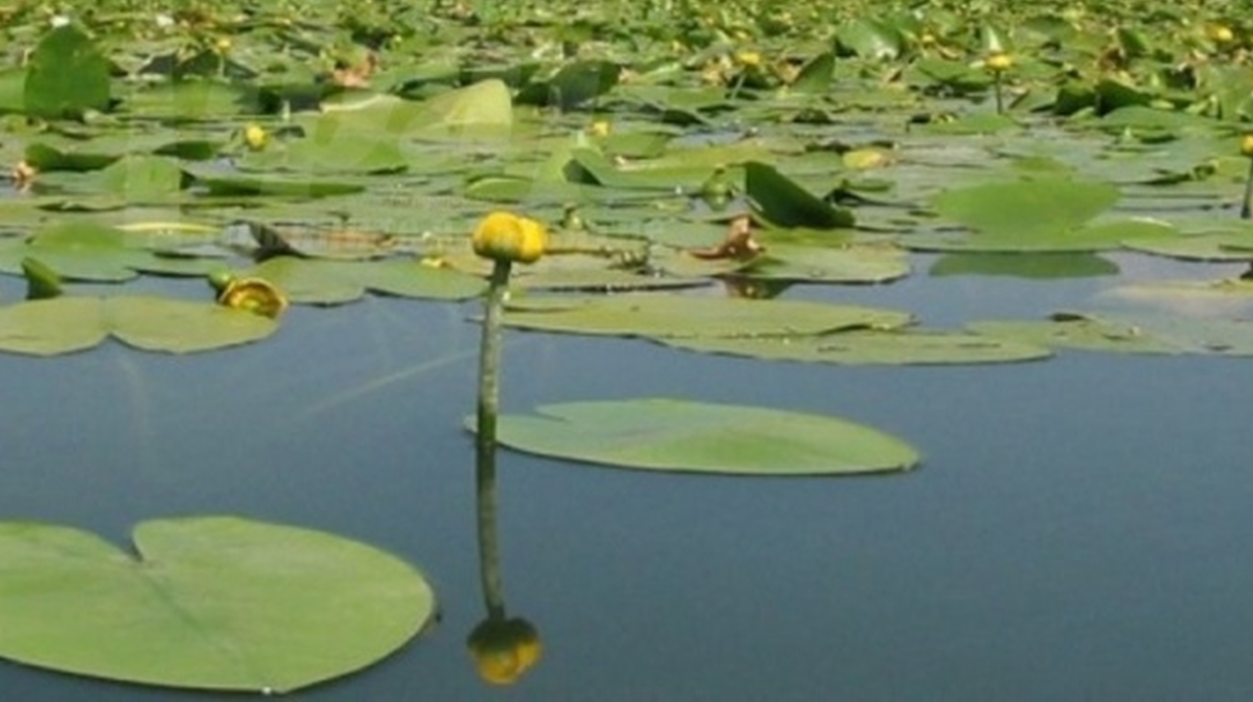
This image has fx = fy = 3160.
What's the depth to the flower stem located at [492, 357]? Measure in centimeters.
184.9 centimeters
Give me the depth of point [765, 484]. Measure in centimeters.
190.6 centimeters
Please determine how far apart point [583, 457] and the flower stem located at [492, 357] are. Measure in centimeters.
12.4 centimeters
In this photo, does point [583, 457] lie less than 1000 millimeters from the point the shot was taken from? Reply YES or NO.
NO
